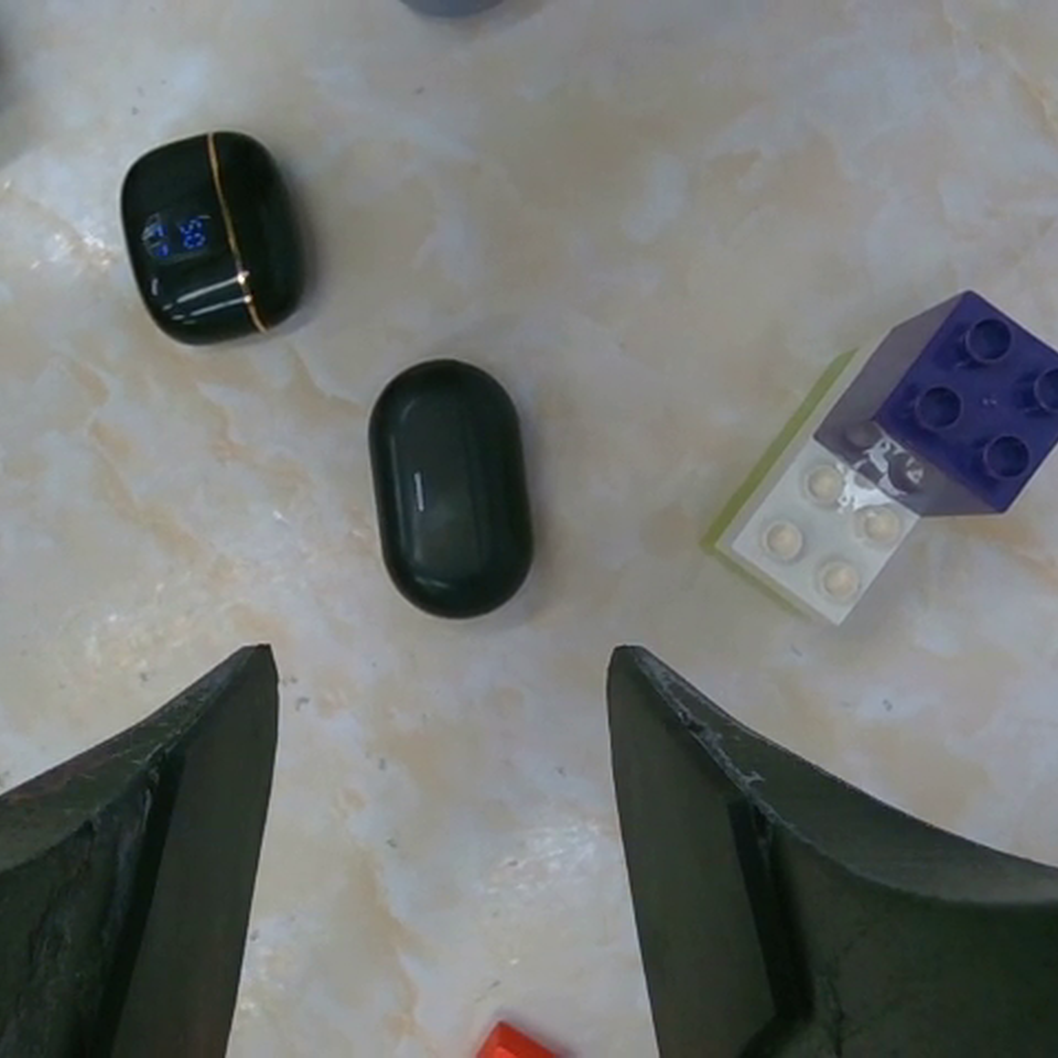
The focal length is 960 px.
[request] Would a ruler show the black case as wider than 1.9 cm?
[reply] Yes
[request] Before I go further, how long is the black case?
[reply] ~6.7 cm
